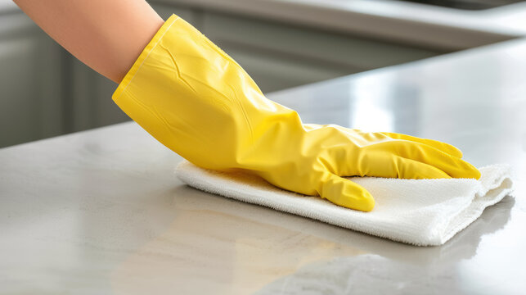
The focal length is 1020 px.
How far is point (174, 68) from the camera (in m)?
0.813
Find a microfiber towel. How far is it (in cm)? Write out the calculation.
Location: (391, 197)
Edge pixels: (177, 175), (509, 192)
Size in pixels = sqrt((509 - 177)^2 + (192 - 175)^2) = 332 px
Actual size: about 25.4 cm
Distance from the camera = focal length * actual size / size in pixels = 1020 * 25.4 / 332 = 78.0 cm
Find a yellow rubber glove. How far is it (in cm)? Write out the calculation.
Location: (263, 125)
Edge pixels: (125, 76), (478, 177)
Size in pixels = sqrt((478 - 125)^2 + (177 - 76)^2) = 367 px
Actual size: about 29.4 cm
Distance from the camera = focal length * actual size / size in pixels = 1020 * 29.4 / 367 = 81.7 cm
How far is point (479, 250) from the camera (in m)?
0.742
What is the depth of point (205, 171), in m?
0.853
